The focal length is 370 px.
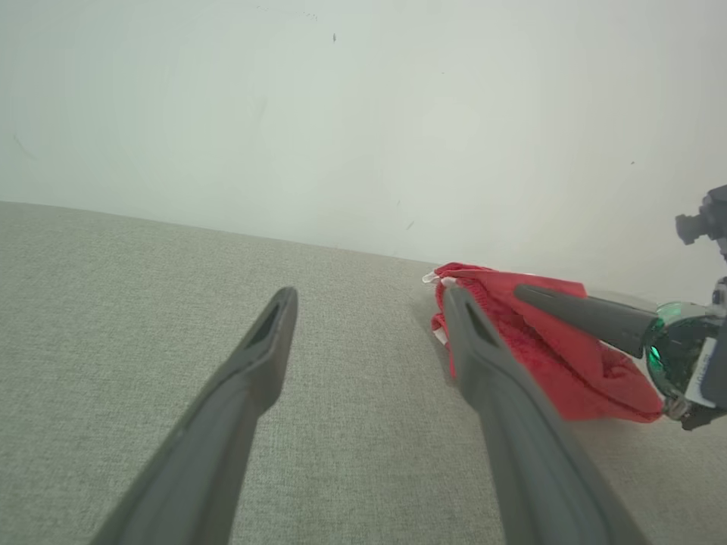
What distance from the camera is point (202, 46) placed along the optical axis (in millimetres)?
494

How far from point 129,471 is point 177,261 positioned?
215 mm

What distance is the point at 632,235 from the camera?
740 mm

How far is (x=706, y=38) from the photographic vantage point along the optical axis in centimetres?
57.7

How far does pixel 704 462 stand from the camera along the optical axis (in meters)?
0.28

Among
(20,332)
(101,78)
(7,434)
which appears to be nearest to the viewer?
(7,434)

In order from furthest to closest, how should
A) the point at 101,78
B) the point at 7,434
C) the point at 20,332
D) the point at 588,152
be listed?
1. the point at 588,152
2. the point at 101,78
3. the point at 20,332
4. the point at 7,434

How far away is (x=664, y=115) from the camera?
2.068 ft

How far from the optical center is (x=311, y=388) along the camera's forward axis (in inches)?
9.84

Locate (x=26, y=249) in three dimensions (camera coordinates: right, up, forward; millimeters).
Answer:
(-308, 21, 324)

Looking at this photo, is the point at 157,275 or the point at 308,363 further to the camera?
the point at 157,275

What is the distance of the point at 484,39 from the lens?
21.17 inches

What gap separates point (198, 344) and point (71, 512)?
12.0 centimetres

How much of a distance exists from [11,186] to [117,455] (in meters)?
0.58

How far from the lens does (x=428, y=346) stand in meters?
0.32

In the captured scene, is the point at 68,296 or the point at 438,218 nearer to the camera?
the point at 68,296

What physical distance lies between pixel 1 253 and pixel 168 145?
11.44 inches

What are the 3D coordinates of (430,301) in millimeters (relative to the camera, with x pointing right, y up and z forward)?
(74, -31, 395)

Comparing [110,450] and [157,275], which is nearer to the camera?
[110,450]

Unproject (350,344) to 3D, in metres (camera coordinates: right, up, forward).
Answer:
(-0.010, -0.059, 0.296)

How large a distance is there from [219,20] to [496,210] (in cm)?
51.9

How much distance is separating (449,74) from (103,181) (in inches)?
21.57

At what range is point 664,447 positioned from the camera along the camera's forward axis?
285 mm
